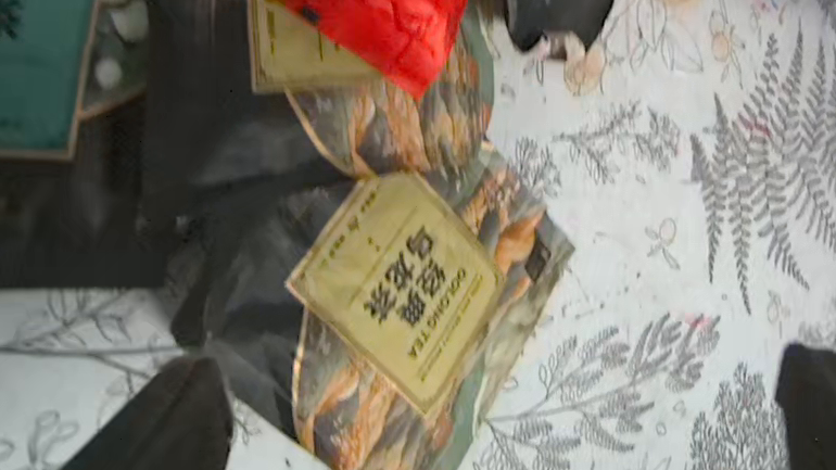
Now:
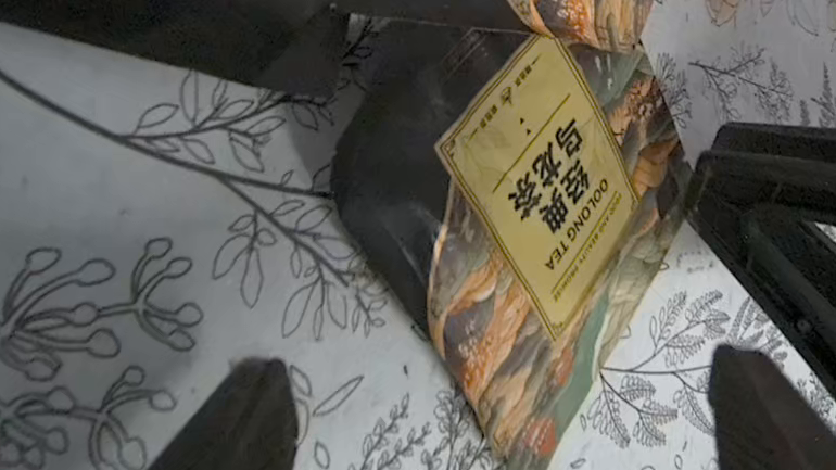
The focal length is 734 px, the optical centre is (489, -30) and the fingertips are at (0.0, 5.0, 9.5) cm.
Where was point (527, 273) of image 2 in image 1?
[390, 365]
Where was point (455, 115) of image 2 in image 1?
[302, 253]
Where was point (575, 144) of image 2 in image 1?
[427, 247]
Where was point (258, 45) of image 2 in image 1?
[103, 255]
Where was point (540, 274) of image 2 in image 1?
[403, 362]
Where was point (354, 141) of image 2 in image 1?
[199, 304]
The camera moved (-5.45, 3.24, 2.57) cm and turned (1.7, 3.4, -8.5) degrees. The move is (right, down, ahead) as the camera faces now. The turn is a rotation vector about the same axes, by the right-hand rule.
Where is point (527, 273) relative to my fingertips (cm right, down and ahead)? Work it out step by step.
Same point in image 1: (390, 365)
Lens distortion: small
Without the rotation = (390, 365) rotated by (-1.7, -3.4, 8.5) degrees = (282, 376)
Shift in x = 282 - 527 = -245 px
Pixels from centre = 282 - 489 = -207 px
Depth = (focal length * move right - pixels from centre * move ahead) / shift = (734 * (-5.45) - (-207) * 2.57) / (-245) = (-4000.3 - (-531.99)) / (-245) = -3468.31 / (-245) = 14.2 cm
Right of the camera ~ 0.7 cm
Down from the camera ~ 5.5 cm
From the fingertips = (right, down, depth) - fingertips = (0.7, 5.5, 14.2) - (0.0, 5.0, 9.5) = (0.7, 0.5, 4.7) cm
Between the fingers? no
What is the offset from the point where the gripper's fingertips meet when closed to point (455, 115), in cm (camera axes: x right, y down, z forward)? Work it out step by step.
Same point in image 1: (302, 253)
Lens distortion: small
Without the rotation = (302, 253) rotated by (-1.7, -3.4, 8.5) degrees = (210, 249)
Shift in x = 210 - 455 = -245 px
Pixels from centre = 210 - 489 = -279 px
Depth = (focal length * move right - pixels from centre * move ahead) / shift = (734 * (-5.45) - (-279) * 2.57) / (-245) = (-4000.3 - (-717.03)) / (-245) = -3283.27 / (-245) = 13.4 cm
Right of the camera = (x - centre x) * depth / focal length = (455 - 489) * 13.4 / 734 = -0.6 cm
Down from the camera = (y - centre y) * depth / focal length = (115 - (-30)) * 13.4 / 734 = 2.6 cm
From the fingertips = (right, down, depth) - fingertips = (-0.6, 2.6, 13.4) - (0.0, 5.0, 9.5) = (-0.6, -2.4, 3.9) cm
Between the fingers? no
